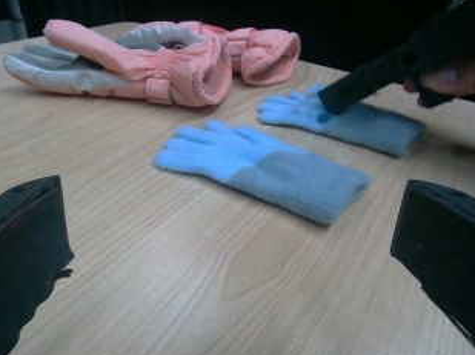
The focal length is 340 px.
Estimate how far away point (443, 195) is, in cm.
7.7
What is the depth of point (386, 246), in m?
0.18
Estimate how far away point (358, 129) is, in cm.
26.7
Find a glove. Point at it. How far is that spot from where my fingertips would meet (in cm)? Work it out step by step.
Where the fingertips would meet: pixel (226, 200), depth ≈ 11.4 cm
Glove: pixel (246, 159), depth ≈ 22.2 cm
Ahead = object depth - fingertip depth = 22.2 - 11.4 = 10.8 cm
Right of the fingertips ≈ 2.3 cm
Down from the fingertips ≈ -2.1 cm
Distance = √(ahead² + right² + down²) = √(10.8² + 2.3² + (-2.1)²) = 11.2 cm
